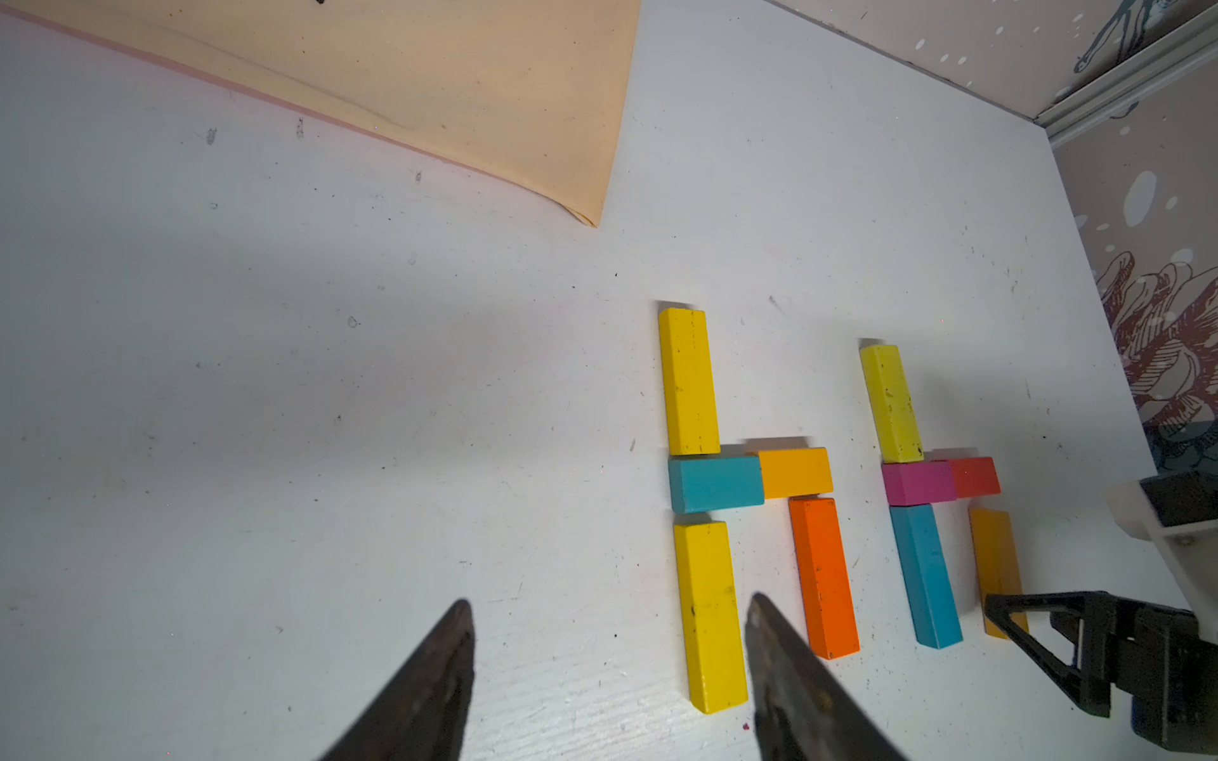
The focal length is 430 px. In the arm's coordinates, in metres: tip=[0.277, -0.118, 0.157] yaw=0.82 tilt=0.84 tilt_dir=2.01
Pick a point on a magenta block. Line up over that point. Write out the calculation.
Magenta block: at (915, 482)
Where the gripper would land: (500, 556)
Offset right in the picture ≈ 0.307 m
Offset up in the picture ≈ 0.040 m
Picture right, in the arm's axes = (cos(yaw), sin(yaw)) = (cos(0.82), sin(0.82)) = (0.682, 0.731)
Picture up, in the arm's axes = (-sin(yaw), cos(yaw)) = (-0.731, 0.682)
Move = offset right × picture right + offset up × picture up = 0.307 × (0.682, 0.731) + 0.040 × (-0.731, 0.682) = (0.180, 0.252) m
Goal = tip + move = (0.277, -0.118) + (0.180, 0.252) = (0.457, 0.134) m
Length of the move = √(0.180² + 0.252²) = 0.310 m
Already lined up (within 0.02 m)? 0.310 ≥ 0.02, so no
